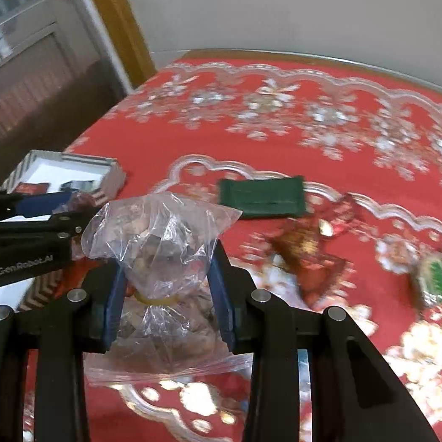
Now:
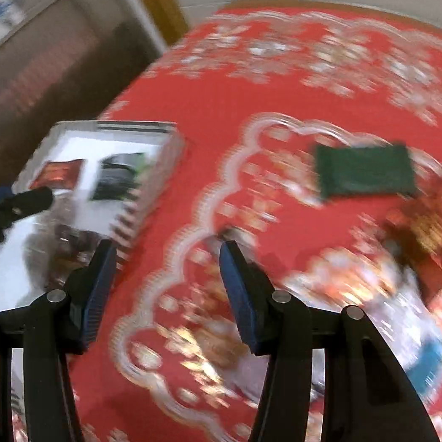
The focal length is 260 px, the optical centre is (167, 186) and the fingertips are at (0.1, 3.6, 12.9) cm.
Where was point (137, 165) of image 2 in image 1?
[88, 190]
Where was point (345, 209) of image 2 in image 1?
[239, 229]
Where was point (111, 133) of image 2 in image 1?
[71, 163]
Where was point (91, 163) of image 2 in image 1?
[53, 186]
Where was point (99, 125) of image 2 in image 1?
[63, 157]
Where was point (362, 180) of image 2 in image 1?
[255, 206]
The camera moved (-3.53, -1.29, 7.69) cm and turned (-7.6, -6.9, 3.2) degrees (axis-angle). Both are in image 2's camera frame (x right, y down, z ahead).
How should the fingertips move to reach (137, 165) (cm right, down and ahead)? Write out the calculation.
Match in image 1: (88, 190)
Lens distortion: too large to triangulate
Depth by eye ≈ 26.4 cm
Right of the camera = (x - centre x) × depth / focal length = (137 - 167) × 26.4 / 260 = -3.0 cm
Down from the camera = (y - centre y) × depth / focal length = (165 - 186) × 26.4 / 260 = -2.1 cm
From the fingertips = (right, down, depth) - fingertips = (-3.0, -2.1, 26.4) - (0.1, 3.6, 12.9) = (-3.1, -5.7, 13.5) cm
Between the fingers? no
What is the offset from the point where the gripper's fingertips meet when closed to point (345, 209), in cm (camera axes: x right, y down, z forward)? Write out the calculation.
Match in image 1: (239, 229)
Lens distortion: too large to triangulate
Depth by eye ≈ 16.4 cm
Right of the camera ≈ 13.6 cm
Down from the camera ≈ 1.8 cm
From the fingertips = (right, down, depth) - fingertips = (13.6, 1.8, 16.4) - (0.1, 3.6, 12.9) = (13.5, -1.8, 3.5) cm
Between the fingers? no
